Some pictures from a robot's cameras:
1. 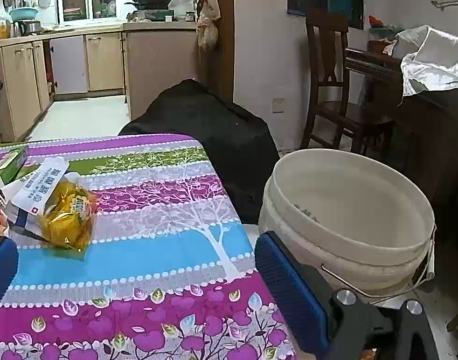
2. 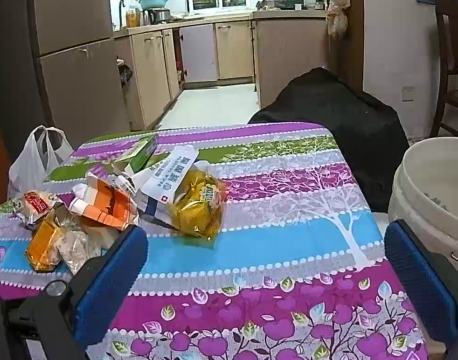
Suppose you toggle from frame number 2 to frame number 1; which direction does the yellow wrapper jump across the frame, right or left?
left
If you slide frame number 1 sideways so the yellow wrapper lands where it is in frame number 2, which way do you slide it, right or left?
right
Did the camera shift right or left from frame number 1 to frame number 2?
left
